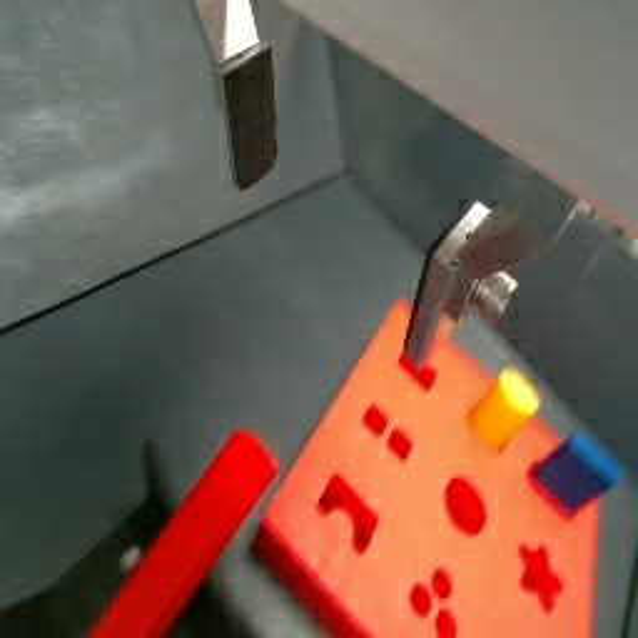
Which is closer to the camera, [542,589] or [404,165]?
[542,589]

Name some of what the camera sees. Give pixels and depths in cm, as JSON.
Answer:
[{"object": "red bar", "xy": [195, 534], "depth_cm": 20.0}]

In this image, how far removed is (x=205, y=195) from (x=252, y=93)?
1.047ft

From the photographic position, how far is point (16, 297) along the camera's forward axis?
33.0cm

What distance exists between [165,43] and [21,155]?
17.1cm

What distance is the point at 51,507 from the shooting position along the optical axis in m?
0.276

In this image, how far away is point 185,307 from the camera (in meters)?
0.396

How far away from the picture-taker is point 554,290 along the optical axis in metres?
0.456

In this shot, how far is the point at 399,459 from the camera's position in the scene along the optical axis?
31.7cm

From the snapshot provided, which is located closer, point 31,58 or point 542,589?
point 542,589

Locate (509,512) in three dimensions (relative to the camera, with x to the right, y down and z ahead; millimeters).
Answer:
(164, 121, 321)

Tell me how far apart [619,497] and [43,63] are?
0.668 metres

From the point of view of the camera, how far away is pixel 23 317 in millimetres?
334

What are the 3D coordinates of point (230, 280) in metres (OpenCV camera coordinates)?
(-0.090, -0.032, 0.430)

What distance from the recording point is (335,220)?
0.536m

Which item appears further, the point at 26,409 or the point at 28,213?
the point at 28,213

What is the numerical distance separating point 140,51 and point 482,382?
0.431 metres

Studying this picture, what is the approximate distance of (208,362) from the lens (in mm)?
371
